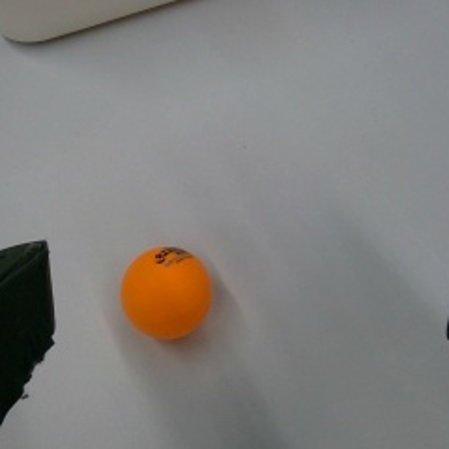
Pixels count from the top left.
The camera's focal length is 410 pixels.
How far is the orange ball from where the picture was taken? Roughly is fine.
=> 163 millimetres.
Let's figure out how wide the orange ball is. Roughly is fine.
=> 38 millimetres.
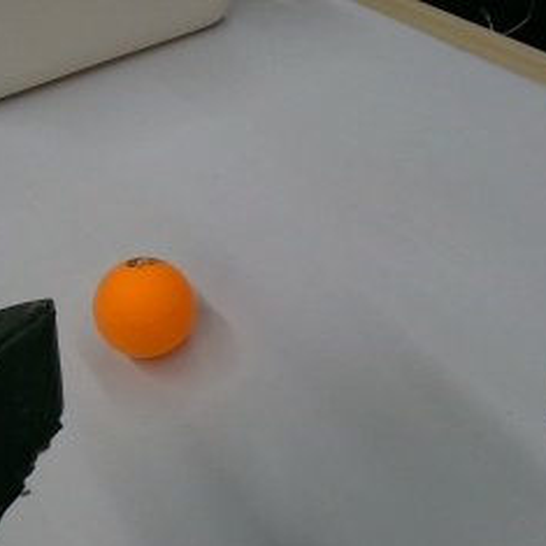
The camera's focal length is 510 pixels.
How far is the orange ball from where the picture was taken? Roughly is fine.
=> 187 millimetres.
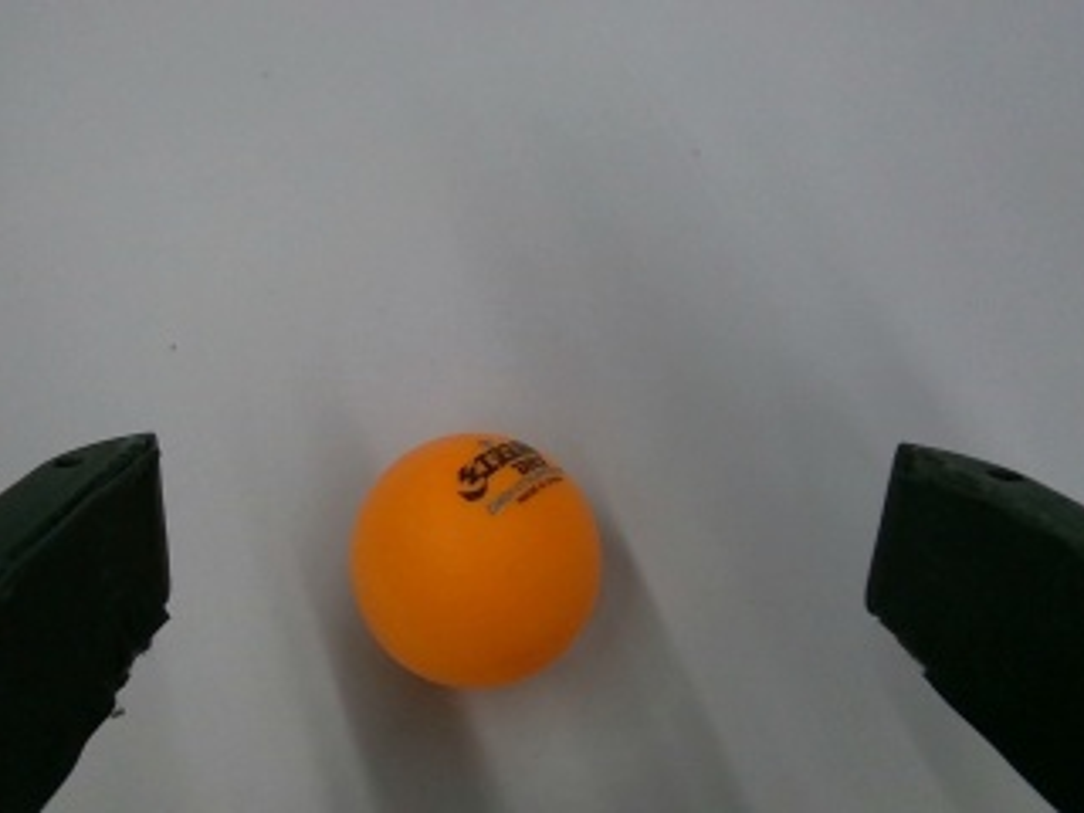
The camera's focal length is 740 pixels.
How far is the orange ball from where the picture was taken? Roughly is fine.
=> 103 millimetres.
